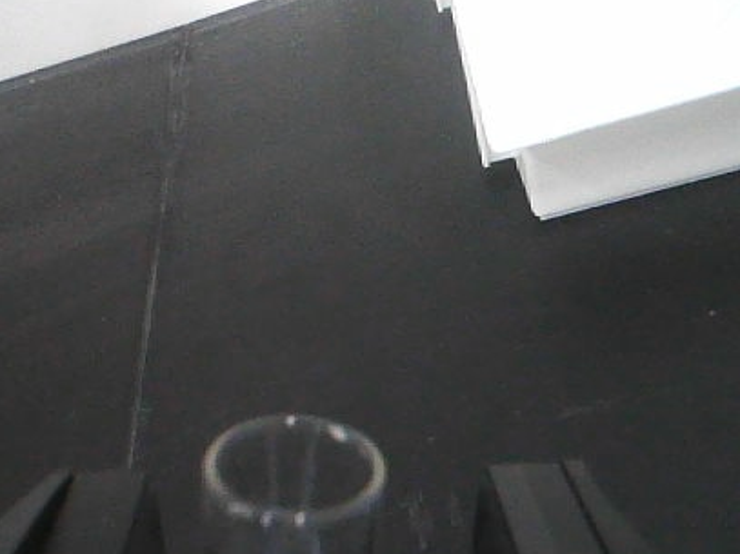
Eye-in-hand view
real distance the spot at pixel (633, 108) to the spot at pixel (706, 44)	1 inch
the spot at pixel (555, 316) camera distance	12 inches
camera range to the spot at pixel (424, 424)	12 inches
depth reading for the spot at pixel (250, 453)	11 inches
